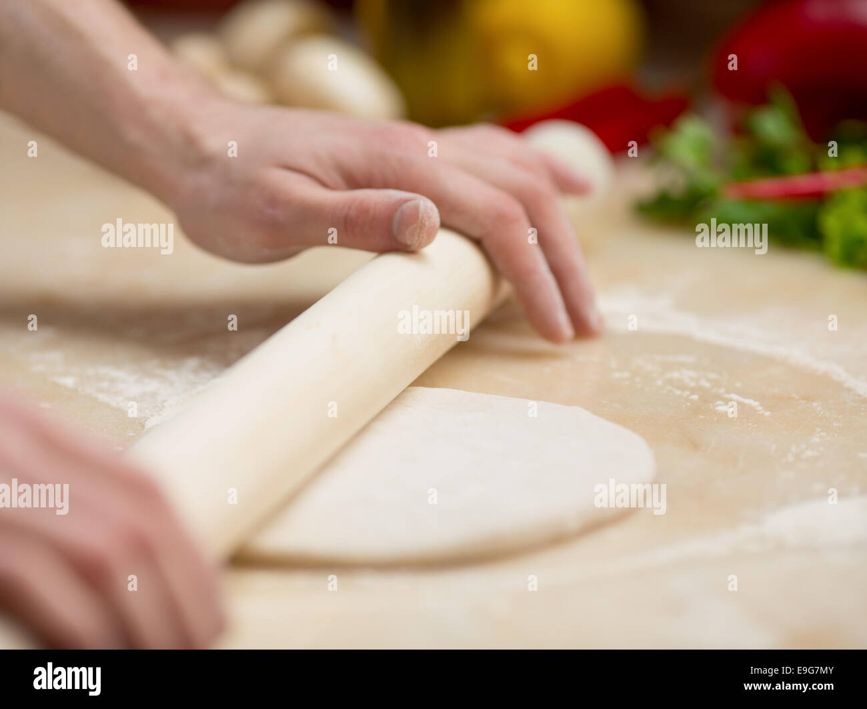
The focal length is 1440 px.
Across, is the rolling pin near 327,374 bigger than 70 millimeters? no
